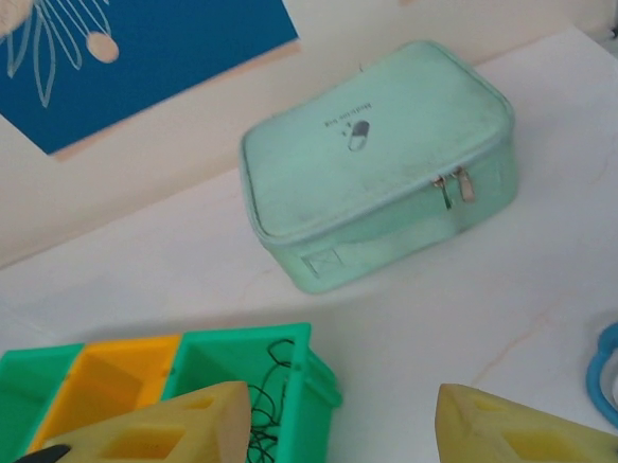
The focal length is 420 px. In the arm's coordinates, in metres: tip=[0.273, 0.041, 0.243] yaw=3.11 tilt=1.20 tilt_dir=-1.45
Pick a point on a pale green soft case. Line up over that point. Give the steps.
Pale green soft case: at (373, 172)
Where the gripper would land: below the picture
Gap right in the picture ≈ -0.026 m
Gap up in the picture ≈ 0.261 m
Picture right, in the arm's axes = (cos(yaw), sin(yaw)) = (cos(3.11), sin(3.11)) = (-1.000, 0.032)
Picture up, in the arm's axes = (-sin(yaw), cos(yaw)) = (-0.032, -1.000)
Move = gap right × picture right + gap up × picture up = -0.026 × (-1.000, 0.032) + 0.261 × (-0.032, -1.000) = (0.018, -0.262) m
Target = tip + move = (0.273, 0.041) + (0.018, -0.262) = (0.291, -0.221) m
Distance to move = √(0.018² + (-0.262)²) = 0.263 m
Lined up before the move (within 0.02 m)? 0.263 ≥ 0.02, so no
